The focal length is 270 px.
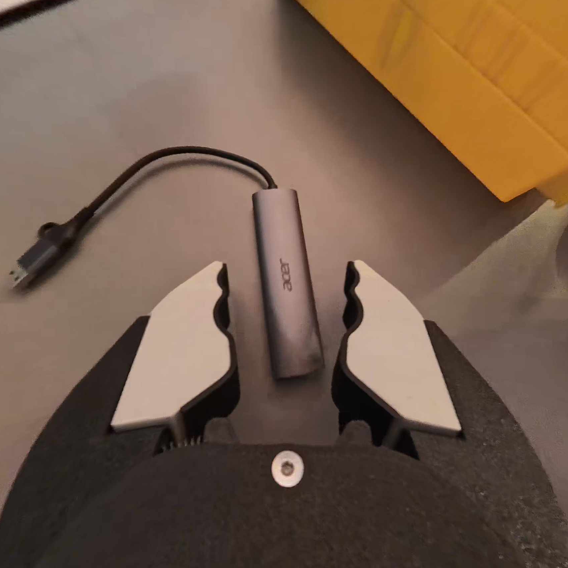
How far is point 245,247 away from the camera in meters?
0.171

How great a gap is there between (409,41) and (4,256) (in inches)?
11.06

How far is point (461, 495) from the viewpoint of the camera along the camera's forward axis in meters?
0.046

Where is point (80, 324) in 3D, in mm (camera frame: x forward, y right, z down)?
(156, -115, 23)

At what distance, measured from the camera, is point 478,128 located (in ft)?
0.536

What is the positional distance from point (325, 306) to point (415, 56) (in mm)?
171

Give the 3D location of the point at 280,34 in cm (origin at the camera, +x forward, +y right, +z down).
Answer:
(21.4, -0.2, -20.3)

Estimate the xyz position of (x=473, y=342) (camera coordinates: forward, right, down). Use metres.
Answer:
(0.162, 0.117, 0.036)

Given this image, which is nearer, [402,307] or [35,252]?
[402,307]

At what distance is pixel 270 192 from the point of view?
16.8 centimetres

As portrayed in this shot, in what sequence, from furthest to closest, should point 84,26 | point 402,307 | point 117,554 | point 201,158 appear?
point 84,26 > point 201,158 > point 402,307 > point 117,554

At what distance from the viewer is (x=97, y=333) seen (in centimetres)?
15.5

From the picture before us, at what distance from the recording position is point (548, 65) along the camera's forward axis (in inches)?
4.70

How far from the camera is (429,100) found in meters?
0.178

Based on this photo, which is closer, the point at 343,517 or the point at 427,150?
the point at 343,517

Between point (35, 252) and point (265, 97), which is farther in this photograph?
point (265, 97)

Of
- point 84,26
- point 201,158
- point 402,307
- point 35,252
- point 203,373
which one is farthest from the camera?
point 84,26

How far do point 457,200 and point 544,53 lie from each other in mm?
81

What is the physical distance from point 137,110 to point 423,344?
0.232m

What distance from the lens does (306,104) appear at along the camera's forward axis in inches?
7.84

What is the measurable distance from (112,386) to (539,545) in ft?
0.297

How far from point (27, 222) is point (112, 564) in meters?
0.200

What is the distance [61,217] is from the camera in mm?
170
